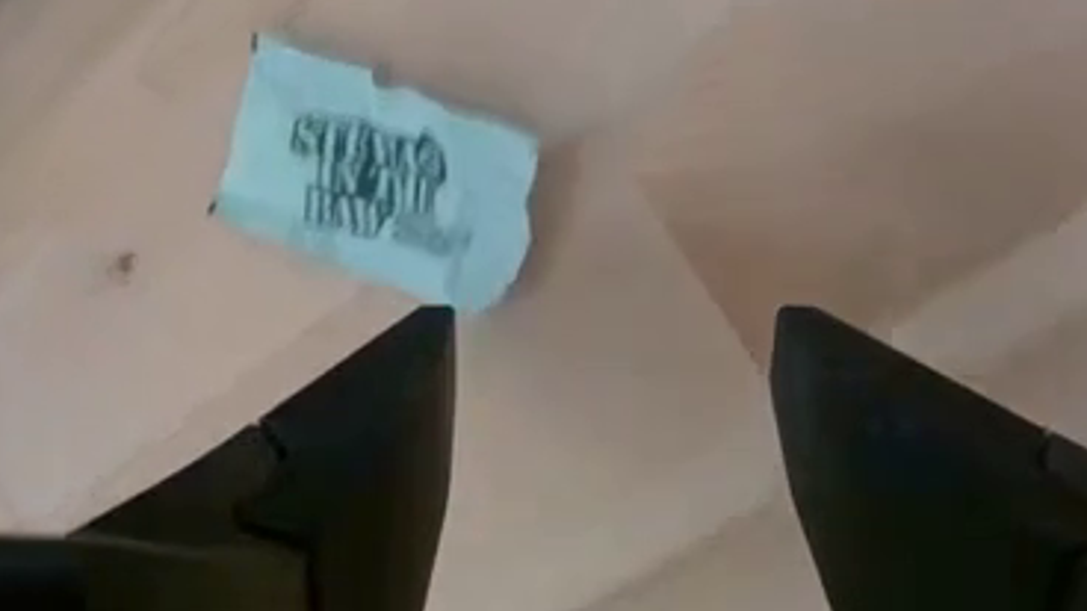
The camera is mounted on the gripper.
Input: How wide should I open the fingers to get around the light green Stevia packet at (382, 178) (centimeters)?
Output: 3.1
